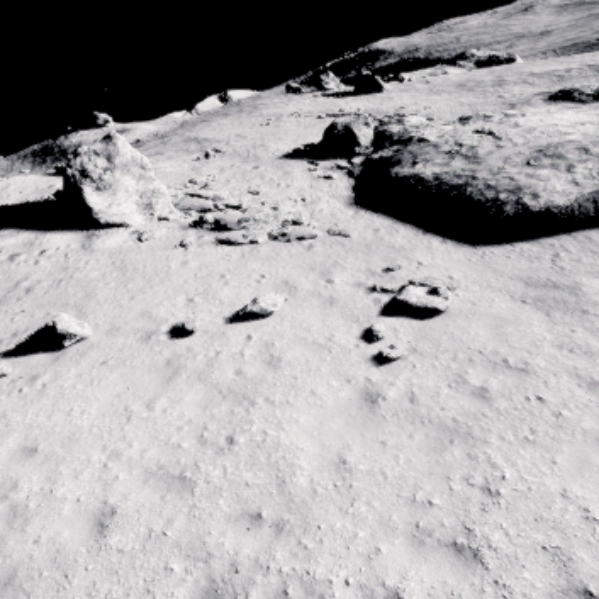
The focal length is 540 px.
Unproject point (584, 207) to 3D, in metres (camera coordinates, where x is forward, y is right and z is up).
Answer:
(16.35, 9.36, 3.02)

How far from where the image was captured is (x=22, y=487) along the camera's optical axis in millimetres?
9172

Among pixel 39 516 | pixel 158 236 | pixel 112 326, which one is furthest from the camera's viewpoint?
pixel 158 236

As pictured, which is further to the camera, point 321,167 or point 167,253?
point 321,167

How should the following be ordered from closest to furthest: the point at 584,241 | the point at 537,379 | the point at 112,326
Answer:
the point at 537,379 < the point at 112,326 < the point at 584,241

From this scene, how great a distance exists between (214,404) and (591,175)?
14.7 metres

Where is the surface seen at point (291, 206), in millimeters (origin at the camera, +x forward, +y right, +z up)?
(21192, -230, 3712)

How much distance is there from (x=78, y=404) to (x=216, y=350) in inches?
105

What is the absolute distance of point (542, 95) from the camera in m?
33.6

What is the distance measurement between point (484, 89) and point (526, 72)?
9.77 meters

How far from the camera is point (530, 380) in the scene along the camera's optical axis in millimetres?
9293

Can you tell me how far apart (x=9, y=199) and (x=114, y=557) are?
19424 mm

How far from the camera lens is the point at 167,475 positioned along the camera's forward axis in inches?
350

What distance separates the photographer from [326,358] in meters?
11.3

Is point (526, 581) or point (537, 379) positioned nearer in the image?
point (526, 581)

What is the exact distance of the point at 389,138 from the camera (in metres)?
29.8

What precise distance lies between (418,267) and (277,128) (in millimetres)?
28798

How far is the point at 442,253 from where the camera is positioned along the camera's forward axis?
16.2 m

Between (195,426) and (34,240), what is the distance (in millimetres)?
12372

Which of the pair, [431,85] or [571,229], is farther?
[431,85]

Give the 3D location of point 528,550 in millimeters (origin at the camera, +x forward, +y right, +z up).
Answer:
(6293, 2700, -2914)

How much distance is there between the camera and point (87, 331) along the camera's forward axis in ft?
43.3

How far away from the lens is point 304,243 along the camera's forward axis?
18.1 metres
